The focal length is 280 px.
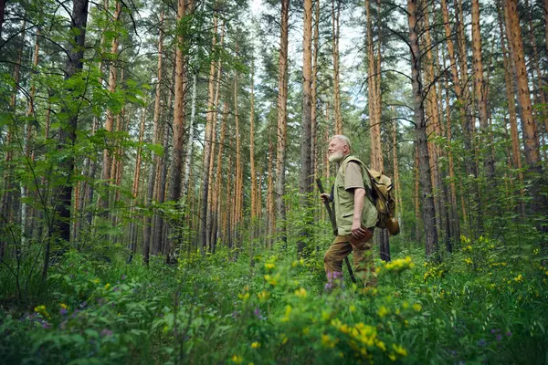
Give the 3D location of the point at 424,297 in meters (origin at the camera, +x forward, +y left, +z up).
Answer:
(3.22, -1.70, -1.31)

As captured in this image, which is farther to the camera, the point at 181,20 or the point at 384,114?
the point at 384,114

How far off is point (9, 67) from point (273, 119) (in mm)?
14629

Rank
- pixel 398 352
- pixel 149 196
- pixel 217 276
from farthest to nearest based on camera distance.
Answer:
pixel 149 196 → pixel 217 276 → pixel 398 352

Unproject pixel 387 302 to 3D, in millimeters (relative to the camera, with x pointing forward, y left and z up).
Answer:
(1837, -735, -776)

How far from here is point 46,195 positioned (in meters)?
3.13

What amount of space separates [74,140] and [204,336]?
11.2 ft

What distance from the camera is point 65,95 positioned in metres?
3.56

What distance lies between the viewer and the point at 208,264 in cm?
797

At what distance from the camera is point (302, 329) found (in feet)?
5.37

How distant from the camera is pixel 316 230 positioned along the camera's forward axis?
6.78 m

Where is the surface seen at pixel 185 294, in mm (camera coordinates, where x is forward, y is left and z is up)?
(3232, 1003, -1273)

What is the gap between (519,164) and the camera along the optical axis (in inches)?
437

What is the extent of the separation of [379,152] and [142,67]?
16392 millimetres

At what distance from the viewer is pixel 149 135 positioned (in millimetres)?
23031

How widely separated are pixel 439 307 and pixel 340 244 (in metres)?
1.24

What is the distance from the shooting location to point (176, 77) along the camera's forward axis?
25.7ft

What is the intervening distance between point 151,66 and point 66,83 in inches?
644

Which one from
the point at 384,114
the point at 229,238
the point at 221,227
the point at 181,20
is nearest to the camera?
the point at 181,20

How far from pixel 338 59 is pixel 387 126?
27.8 ft

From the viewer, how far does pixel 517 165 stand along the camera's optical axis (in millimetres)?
11828

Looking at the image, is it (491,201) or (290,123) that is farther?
(290,123)

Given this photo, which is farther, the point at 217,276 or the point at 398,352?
the point at 217,276
